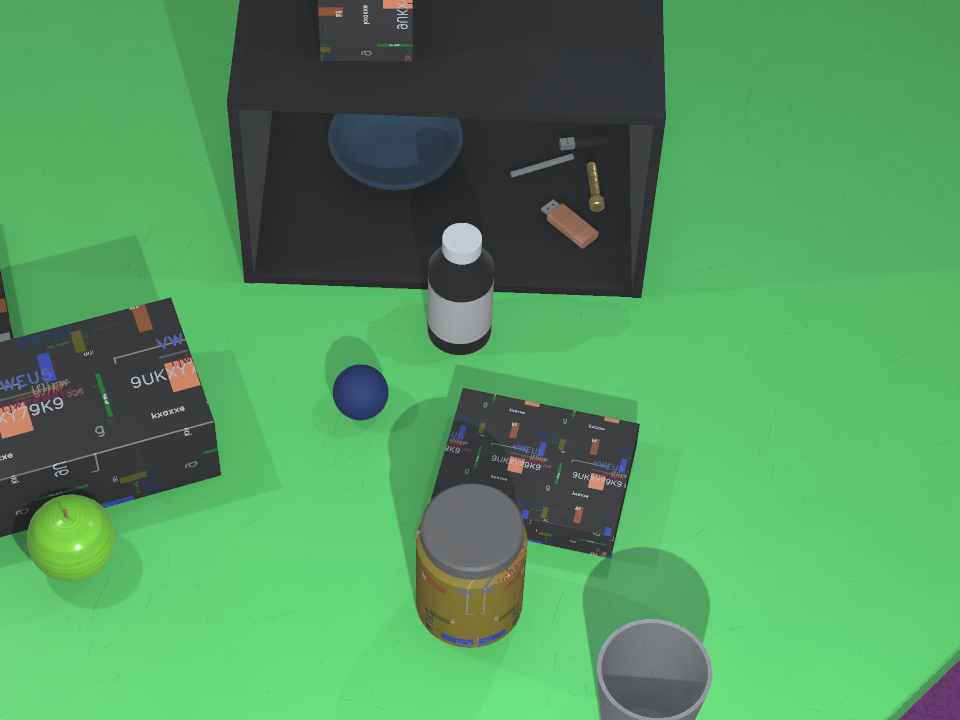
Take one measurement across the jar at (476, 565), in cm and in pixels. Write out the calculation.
Physical span: about 7.5 cm
Edge pixels: (416, 565), (525, 565)
Span in the image = 525 - 416 = 109 px
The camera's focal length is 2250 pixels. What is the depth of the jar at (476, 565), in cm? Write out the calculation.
Depth = focal length * physical span / span in the image = 2250 * 7.5 / 109 = 154.8 cm
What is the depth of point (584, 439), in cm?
168.8
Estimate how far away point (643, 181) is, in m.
1.720
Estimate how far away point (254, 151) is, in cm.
176.6
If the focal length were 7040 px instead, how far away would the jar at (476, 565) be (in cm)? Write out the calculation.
Depth = focal length * physical span / span in the image = 7040 * 7.5 / 109 = 484.4 cm
